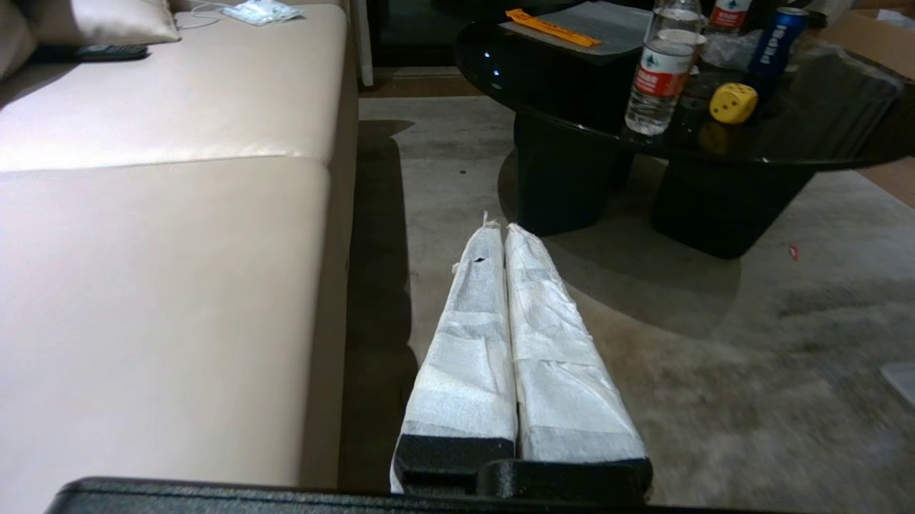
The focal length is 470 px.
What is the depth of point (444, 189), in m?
1.353
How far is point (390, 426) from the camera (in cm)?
80.2
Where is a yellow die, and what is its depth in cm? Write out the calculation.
Location: (735, 97)
Edge pixels: (714, 94), (751, 112)
Size in the image = √((751 - 714)² + (112 - 94)²) = 41 px
Real size ≈ 6.4 cm
Depth = focal length × real size / size in the image = 470 × 6.4 / 41 = 73.4 cm
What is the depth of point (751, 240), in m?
1.095
